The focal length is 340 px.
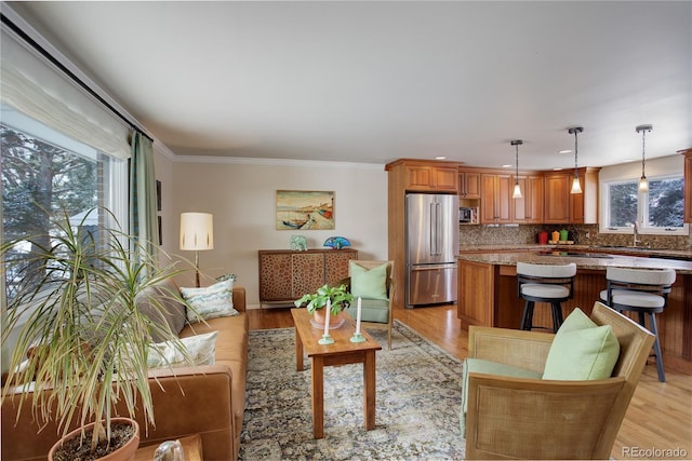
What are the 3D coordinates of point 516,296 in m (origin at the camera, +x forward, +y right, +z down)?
(3.74, 1.90, 0.74)

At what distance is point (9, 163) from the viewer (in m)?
1.76

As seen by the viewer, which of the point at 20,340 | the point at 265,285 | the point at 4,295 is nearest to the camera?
the point at 20,340

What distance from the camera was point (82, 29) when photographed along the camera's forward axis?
5.51ft

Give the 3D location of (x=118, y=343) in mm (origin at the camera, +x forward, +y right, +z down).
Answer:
(1055, -716, 357)

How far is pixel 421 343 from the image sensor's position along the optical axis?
11.7ft

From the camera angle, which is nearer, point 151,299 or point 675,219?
point 151,299

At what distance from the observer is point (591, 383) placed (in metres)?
1.32

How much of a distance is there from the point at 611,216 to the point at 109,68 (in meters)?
7.34

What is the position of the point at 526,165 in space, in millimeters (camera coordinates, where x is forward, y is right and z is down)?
(5812, 3122, -1125)

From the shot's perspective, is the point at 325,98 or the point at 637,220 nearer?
the point at 325,98

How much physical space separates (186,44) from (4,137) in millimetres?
1045

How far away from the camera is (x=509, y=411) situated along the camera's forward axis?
54.9 inches

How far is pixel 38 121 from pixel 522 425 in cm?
276

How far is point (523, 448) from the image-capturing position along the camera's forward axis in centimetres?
139

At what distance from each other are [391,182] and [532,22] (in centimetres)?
405

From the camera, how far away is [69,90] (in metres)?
2.04

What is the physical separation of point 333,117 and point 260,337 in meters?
2.52

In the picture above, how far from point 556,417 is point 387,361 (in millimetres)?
1881

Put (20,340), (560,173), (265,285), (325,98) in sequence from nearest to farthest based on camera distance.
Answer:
1. (20,340)
2. (325,98)
3. (265,285)
4. (560,173)

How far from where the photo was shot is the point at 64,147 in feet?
7.46

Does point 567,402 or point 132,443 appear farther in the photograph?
point 567,402

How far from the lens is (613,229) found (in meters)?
5.88
